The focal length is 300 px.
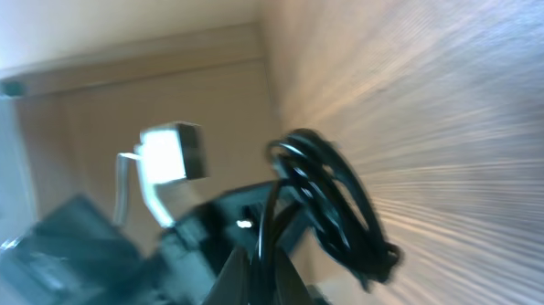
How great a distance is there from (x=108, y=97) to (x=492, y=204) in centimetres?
91.1

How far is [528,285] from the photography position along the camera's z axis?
0.612ft

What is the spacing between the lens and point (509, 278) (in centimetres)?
19.9

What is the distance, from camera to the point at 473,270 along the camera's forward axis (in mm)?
229

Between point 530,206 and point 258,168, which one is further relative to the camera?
point 258,168

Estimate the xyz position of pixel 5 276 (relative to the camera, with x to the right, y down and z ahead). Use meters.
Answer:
(-0.183, 0.085, 0.195)

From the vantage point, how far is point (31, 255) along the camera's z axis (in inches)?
7.44

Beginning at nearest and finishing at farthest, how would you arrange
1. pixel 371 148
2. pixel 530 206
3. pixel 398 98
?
1. pixel 530 206
2. pixel 398 98
3. pixel 371 148

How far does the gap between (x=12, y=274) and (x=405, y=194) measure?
0.33 metres

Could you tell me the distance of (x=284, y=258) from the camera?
8.0 centimetres

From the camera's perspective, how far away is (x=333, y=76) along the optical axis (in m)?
0.40

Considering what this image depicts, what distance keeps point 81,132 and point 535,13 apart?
964 mm

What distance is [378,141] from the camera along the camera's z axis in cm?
32.4

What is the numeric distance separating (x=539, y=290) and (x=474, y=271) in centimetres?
4.8

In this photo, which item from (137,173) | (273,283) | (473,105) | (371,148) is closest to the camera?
(273,283)

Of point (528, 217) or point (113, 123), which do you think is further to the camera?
point (113, 123)

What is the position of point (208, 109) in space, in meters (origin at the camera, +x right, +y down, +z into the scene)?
(-0.184, -0.126, 0.855)

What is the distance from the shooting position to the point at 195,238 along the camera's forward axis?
0.553 feet

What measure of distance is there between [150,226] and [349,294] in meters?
0.57

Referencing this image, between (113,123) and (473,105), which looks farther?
(113,123)

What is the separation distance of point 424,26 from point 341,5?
0.14 m

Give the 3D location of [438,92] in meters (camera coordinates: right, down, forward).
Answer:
(0.123, -0.045, 0.223)

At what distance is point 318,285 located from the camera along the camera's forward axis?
2.665 ft
